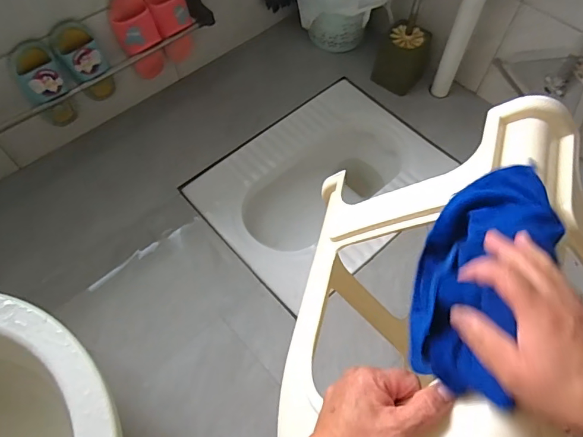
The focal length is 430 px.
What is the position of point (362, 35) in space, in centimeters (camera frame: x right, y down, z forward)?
(21.1, -54.5, 125.2)

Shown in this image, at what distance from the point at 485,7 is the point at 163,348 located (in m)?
1.05

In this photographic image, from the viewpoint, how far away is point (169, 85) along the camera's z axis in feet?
3.87

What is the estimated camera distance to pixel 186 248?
993 millimetres

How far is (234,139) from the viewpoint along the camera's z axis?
46.41 inches

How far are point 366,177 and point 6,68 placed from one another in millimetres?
868

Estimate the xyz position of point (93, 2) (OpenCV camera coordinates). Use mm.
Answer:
(-428, -466, 914)

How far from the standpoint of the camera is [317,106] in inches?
47.13

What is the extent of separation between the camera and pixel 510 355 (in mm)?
314

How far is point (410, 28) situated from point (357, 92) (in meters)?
0.21

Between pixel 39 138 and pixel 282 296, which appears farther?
pixel 39 138

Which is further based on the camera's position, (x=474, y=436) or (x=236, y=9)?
(x=236, y=9)

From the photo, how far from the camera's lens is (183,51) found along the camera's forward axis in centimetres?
113.1

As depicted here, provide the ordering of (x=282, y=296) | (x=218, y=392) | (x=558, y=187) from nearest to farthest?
(x=558, y=187)
(x=218, y=392)
(x=282, y=296)

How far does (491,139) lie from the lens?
506 mm

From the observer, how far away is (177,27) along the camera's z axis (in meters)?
1.05

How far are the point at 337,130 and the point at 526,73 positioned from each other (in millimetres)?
484

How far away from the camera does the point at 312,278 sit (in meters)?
0.63

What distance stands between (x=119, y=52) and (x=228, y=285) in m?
0.61

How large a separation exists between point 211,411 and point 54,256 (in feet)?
1.85

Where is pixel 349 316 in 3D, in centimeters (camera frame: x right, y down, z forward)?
(11.5, 19.4, 86.0)

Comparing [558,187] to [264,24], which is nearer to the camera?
[558,187]

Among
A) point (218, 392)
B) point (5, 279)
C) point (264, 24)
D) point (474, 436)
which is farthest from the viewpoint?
point (264, 24)
